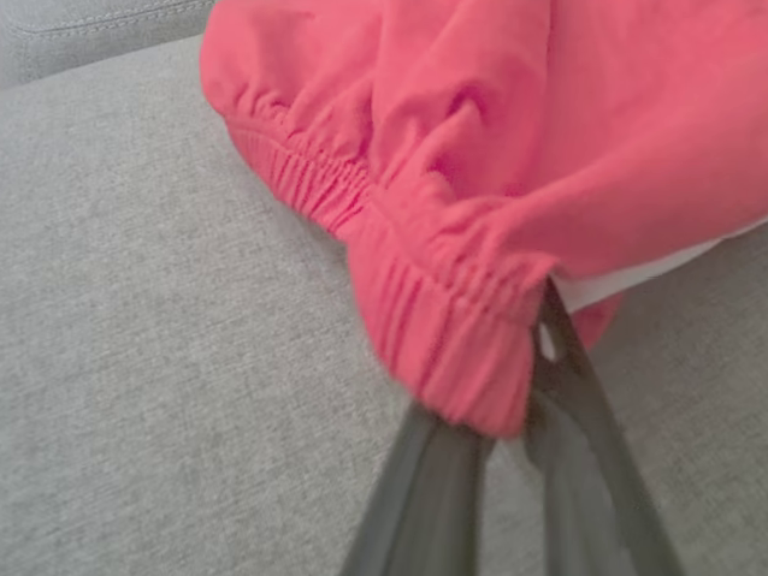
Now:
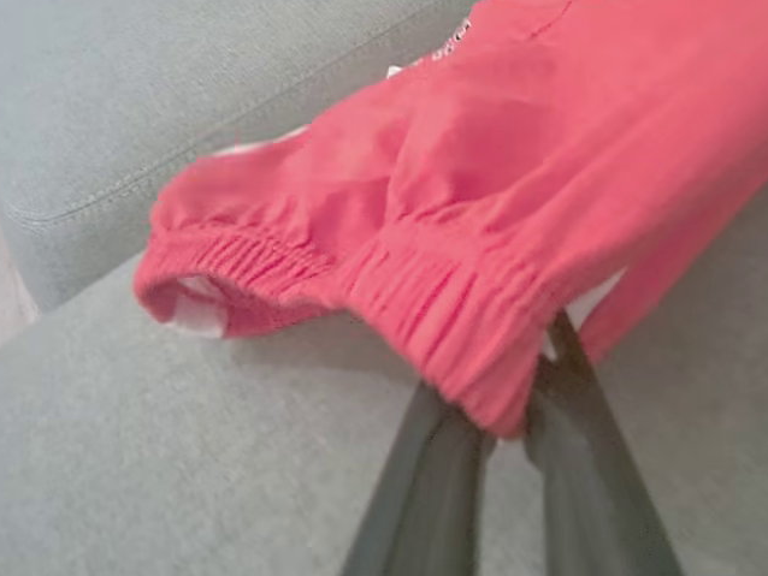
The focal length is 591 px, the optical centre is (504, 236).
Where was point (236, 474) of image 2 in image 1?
[121, 178]
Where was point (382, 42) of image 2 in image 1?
out of view
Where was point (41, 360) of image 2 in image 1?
out of view
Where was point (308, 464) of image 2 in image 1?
[182, 180]
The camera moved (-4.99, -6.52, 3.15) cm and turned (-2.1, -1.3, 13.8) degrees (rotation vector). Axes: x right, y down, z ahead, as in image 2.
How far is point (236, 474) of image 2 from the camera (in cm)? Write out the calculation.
In image 1: (121, 178)
Lens distortion: small
With the camera's turn undone = (121, 178) rotated by (2.1, 1.3, -13.8) degrees = (134, 248)
Parallax in y = 248 - 474 = -226 px
Pixels from centre = 248 - 236 = 12 px
Depth = (focal length * move down - pixels from centre * move ahead) / parallax = (591 * (-6.52) - 12 * 3.15) / (-226) = (-3853.32 - 37.8) / (-226) = -3891.12 / (-226) = 17.2 cm
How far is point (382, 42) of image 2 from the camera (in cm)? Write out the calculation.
In image 1: out of view, so can't triangulate
Depth by eye ≈ 41.8 cm
